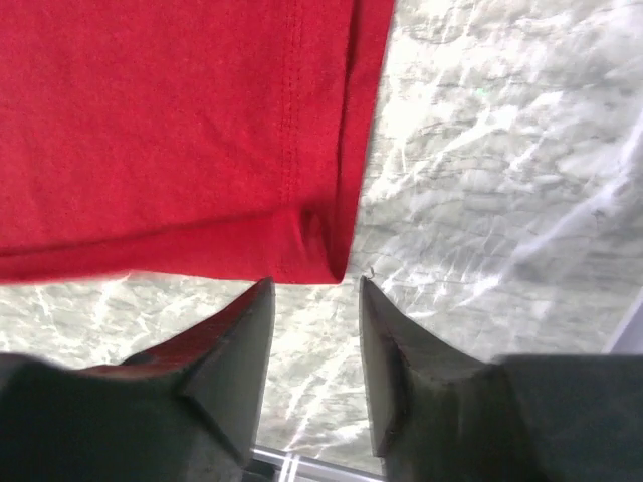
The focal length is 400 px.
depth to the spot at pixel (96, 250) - 21 cm
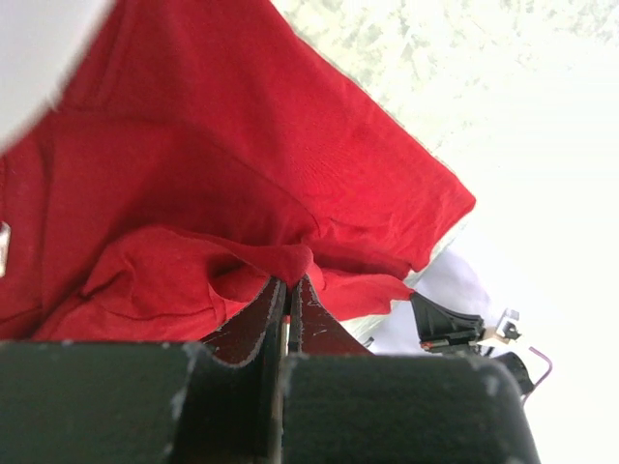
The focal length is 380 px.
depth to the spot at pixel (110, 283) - 21 cm
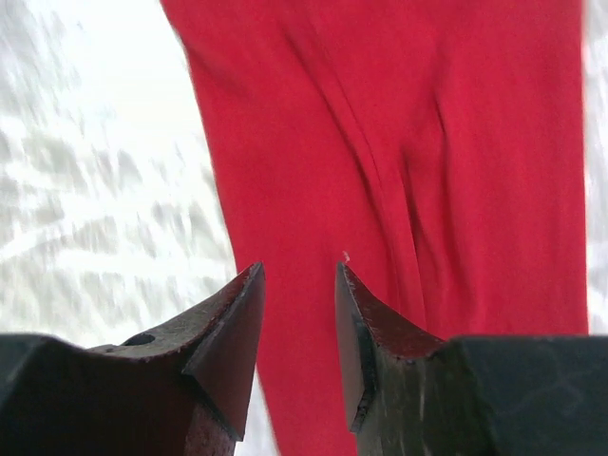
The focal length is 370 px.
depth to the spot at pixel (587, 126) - 24 cm
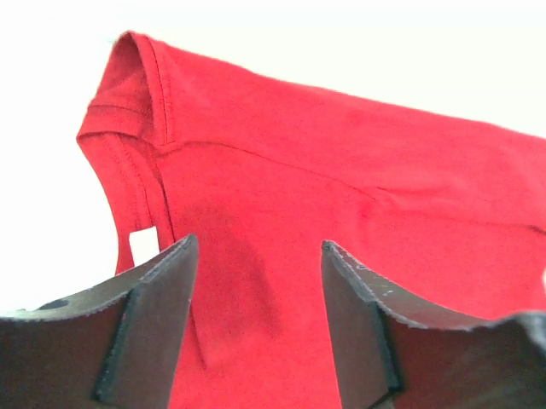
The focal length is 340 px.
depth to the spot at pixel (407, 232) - 37 cm
